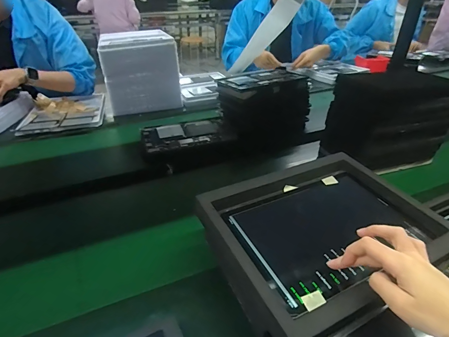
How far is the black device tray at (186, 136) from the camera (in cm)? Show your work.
Edges: (141, 141), (222, 131)
Actual size ≈ 23.4 cm
Apparent size = √((222 − 141)² + (141 − 131)²) = 82 px
Focal length ≈ 300 px
Depth = focal length × actual size / apparent size = 300 × 23.4 / 82 = 85.6 cm
